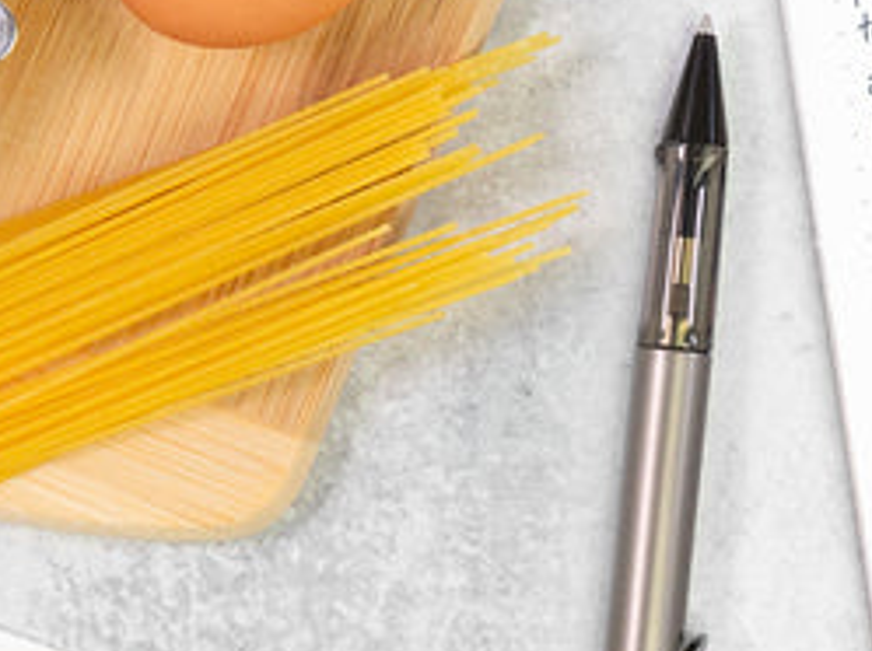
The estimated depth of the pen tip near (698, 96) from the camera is 40.3 centimeters.
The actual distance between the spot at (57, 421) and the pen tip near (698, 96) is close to 10.4 centimeters.
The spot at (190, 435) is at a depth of 39.5 centimeters.
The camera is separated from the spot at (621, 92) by 41.4 centimeters.
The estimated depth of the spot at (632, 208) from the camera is 41.4 centimeters.
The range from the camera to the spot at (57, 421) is 38.5 centimeters.
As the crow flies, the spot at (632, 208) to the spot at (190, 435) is 7.4 centimeters.
